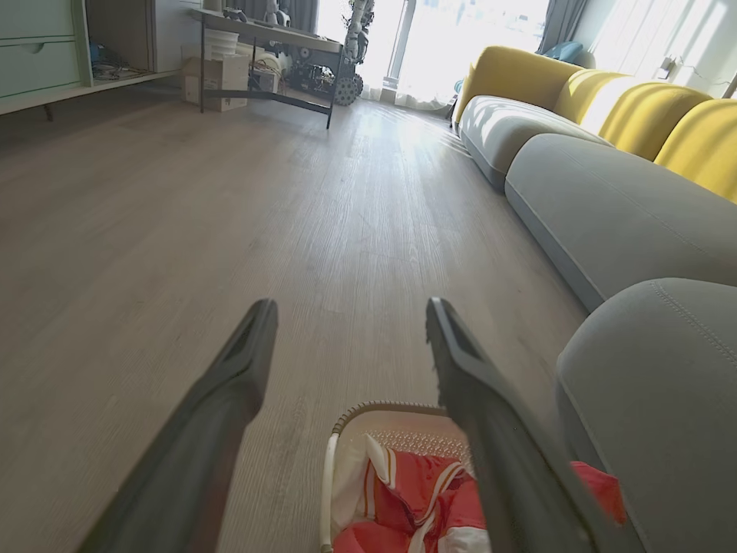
How far away from the viewer does the surface at (652, 457) sit?
47.5 centimeters.
Pick the farther one: the surface at (328, 393) or the surface at (242, 281).
The surface at (242, 281).
Determine whether the surface at (248, 273) is positioned at a distance of less than 50 centimeters from the camera. Yes or no?
No.
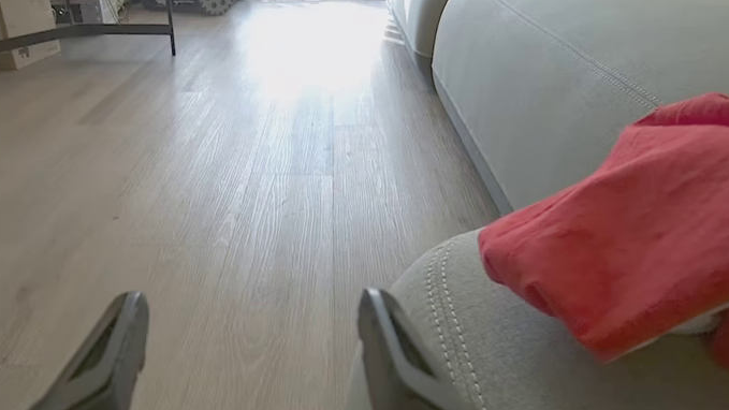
How far away from the viewer does the surface at (290, 169) sit?
121.9 centimeters.
Pick the farther one: the surface at (234, 121) or the surface at (72, 75).
The surface at (72, 75).
Determine whether the surface at (716, 394) is positioned at a distance of less than 10 centimeters from the camera. Yes or no?
No.
